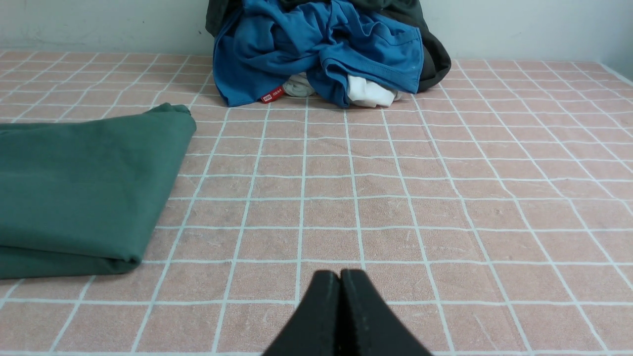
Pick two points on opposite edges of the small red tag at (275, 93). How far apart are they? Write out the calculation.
Actual span ~ 3.2 cm
Endpoints: (262, 102), (283, 89)
Apparent span = sqrt((283 - 262)**2 + (102 - 89)**2) = 25 px
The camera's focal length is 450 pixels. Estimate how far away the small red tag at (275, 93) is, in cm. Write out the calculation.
Depth = focal length * actual span / apparent span = 450 * 3.2 / 25 = 57.6 cm
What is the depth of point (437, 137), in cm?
51.9
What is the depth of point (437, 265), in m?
0.341
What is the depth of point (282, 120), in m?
0.543
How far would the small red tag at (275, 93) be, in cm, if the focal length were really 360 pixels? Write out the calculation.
Depth = focal length * actual span / apparent span = 360 * 3.2 / 25 = 46.1 cm
